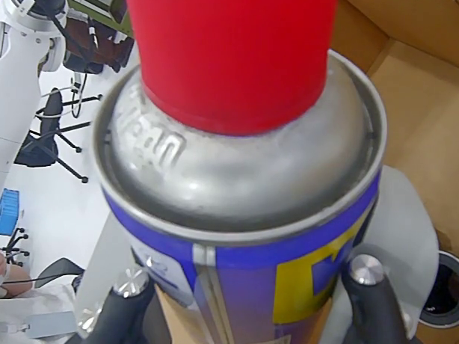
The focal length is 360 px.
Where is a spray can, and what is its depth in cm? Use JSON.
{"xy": [239, 152], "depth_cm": 6.4}
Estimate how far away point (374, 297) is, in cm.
7.9
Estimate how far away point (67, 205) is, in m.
3.181
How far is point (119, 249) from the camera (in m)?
0.100
